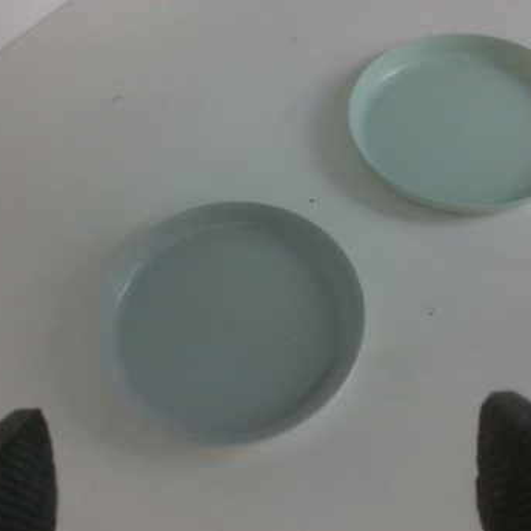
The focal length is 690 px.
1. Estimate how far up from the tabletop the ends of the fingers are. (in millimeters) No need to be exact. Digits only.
314
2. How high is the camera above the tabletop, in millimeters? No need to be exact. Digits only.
428
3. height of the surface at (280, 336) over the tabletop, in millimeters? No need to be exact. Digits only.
0
